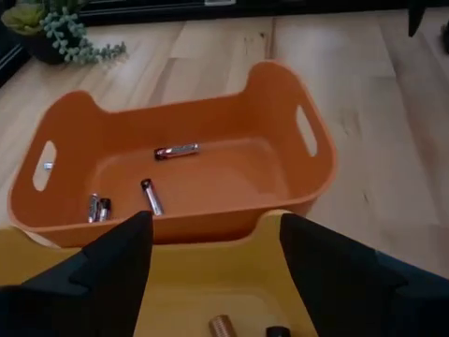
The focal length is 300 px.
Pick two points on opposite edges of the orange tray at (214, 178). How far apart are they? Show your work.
Actual size ≈ 20.7 cm
Opposite edges: (11, 188), (329, 137)
Apparent size = √((329 - 11)² + (188 - 137)²) = 322 px
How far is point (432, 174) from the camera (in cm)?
24.5
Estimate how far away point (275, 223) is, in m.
0.161
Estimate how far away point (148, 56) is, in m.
0.442
